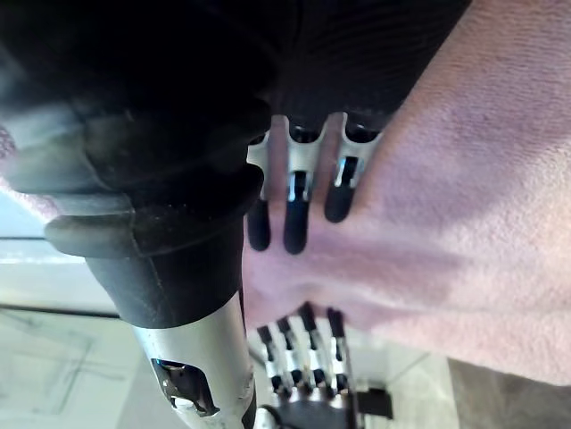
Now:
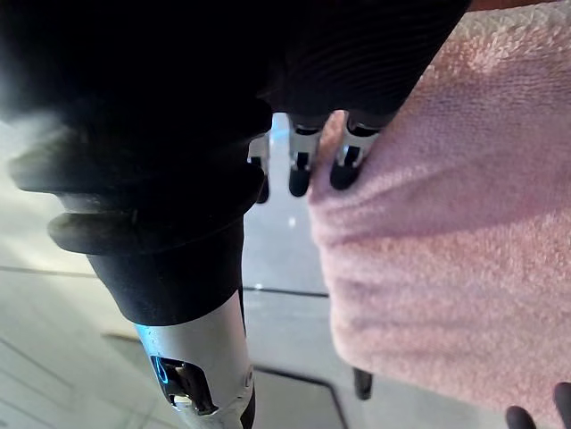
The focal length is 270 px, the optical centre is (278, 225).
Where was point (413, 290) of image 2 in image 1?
hidden
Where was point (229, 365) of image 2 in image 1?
on the gripper
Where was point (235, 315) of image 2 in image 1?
on the gripper
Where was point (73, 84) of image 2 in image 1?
on the gripper
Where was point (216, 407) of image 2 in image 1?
on the gripper
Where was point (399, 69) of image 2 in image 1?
on the gripper
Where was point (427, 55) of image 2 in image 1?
on the gripper
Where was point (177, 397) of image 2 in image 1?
on the gripper
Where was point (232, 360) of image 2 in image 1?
on the gripper
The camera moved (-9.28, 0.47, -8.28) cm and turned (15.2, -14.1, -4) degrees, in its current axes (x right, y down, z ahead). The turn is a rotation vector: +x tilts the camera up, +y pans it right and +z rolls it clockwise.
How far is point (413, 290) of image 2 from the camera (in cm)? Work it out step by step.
Same point in image 1: hidden, so can't triangulate
Estimated depth ≈ 19.8 cm
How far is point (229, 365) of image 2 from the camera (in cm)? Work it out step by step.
Same point in image 1: it moves with the camera, so can't triangulate
Estimated depth ≈ 7.6 cm
